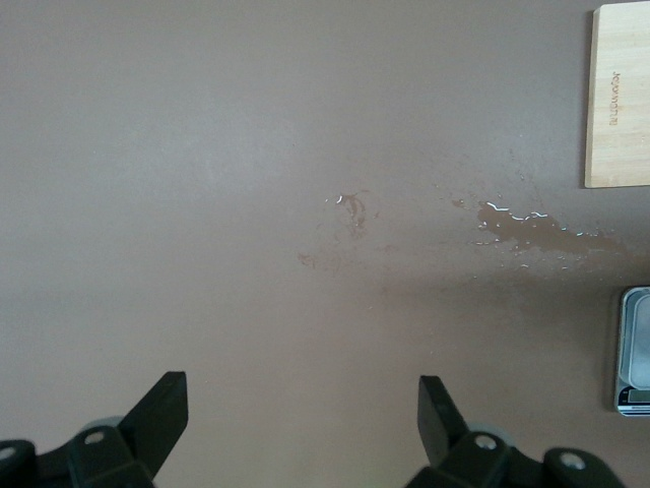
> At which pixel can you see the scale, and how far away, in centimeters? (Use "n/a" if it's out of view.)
635,351, 56.3 centimetres
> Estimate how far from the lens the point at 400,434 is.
63.9 centimetres
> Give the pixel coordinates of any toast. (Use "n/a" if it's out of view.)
n/a
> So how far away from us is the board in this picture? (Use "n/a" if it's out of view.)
53.5 centimetres
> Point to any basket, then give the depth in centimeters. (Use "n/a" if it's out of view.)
n/a
